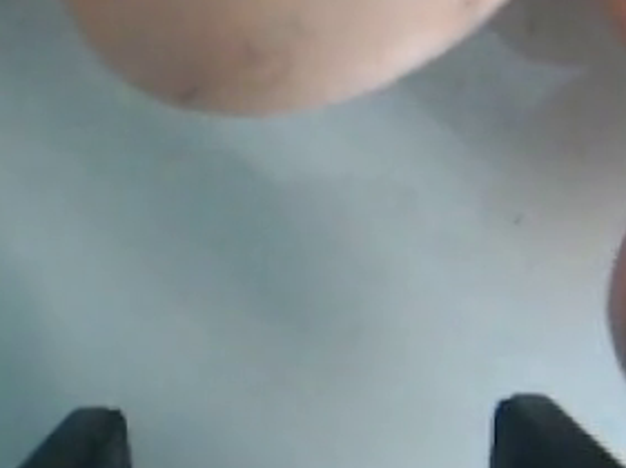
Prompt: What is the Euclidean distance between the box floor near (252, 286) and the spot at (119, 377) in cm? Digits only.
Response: 1.9

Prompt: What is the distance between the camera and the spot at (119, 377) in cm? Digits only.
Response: 13.2

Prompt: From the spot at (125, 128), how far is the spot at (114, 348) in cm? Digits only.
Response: 2.6

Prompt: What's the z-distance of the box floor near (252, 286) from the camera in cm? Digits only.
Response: 13.2

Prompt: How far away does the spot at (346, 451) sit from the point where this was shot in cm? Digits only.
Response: 14.1

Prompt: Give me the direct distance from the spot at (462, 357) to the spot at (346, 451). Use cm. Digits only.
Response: 1.9

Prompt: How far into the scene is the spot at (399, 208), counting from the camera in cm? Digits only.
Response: 13.4

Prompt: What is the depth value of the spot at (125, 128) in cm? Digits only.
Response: 12.4

